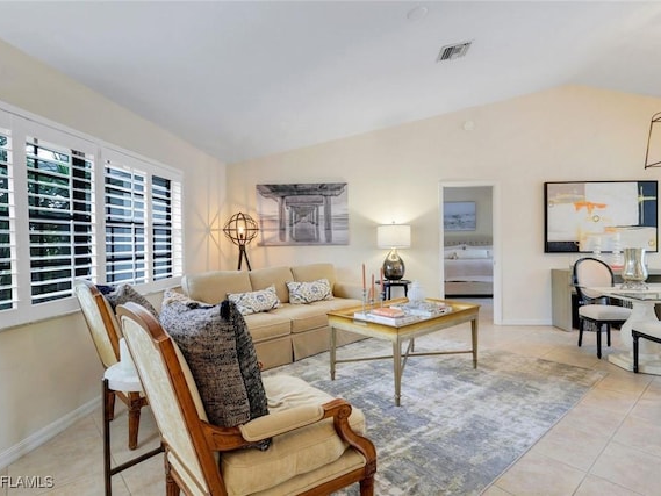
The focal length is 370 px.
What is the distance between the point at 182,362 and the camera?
1217 mm

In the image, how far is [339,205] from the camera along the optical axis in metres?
5.39

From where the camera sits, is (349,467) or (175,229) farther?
(175,229)

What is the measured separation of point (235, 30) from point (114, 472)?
2683mm

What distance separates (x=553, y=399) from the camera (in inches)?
109

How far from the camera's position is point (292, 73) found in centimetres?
323

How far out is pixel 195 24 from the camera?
236 centimetres

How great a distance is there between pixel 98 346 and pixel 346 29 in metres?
2.78

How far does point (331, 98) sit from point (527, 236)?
332cm

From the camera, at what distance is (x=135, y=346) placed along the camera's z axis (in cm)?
138

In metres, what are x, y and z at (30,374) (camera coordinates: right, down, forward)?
(-1.84, 0.78, 2.34)

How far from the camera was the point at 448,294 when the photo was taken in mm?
7160

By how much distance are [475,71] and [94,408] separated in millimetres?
4790

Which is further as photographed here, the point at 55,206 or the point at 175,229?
the point at 175,229

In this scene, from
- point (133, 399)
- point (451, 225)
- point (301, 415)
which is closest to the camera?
point (301, 415)

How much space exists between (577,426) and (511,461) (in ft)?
2.32

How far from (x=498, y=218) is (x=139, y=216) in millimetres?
4508

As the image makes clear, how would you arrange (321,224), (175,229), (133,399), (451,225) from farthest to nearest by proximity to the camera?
(451,225) > (321,224) > (175,229) > (133,399)

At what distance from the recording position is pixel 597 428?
234 centimetres

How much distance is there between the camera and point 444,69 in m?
3.84

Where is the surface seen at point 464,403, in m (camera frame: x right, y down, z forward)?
(1.01, 1.17, 2.73)

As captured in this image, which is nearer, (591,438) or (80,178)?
(591,438)

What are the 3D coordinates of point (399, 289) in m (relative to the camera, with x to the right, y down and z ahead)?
(1.02, 0.62, 5.43)
